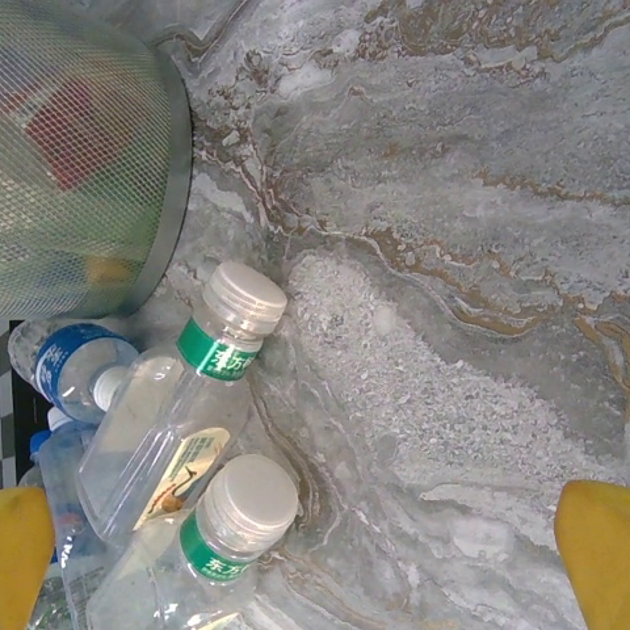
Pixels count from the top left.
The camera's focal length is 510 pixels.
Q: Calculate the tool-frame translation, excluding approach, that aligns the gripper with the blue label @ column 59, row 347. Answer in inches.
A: 6.4 inches left / 3.7 inches down
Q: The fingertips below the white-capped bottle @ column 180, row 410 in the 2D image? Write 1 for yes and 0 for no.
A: 1
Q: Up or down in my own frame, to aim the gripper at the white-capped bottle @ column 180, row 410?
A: down
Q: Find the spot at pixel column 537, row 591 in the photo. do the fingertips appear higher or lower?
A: higher
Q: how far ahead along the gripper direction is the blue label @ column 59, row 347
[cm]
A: 23.3 centimetres
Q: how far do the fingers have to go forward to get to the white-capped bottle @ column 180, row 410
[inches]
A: 5.6 inches
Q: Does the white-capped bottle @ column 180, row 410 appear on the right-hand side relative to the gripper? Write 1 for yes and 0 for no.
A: 0
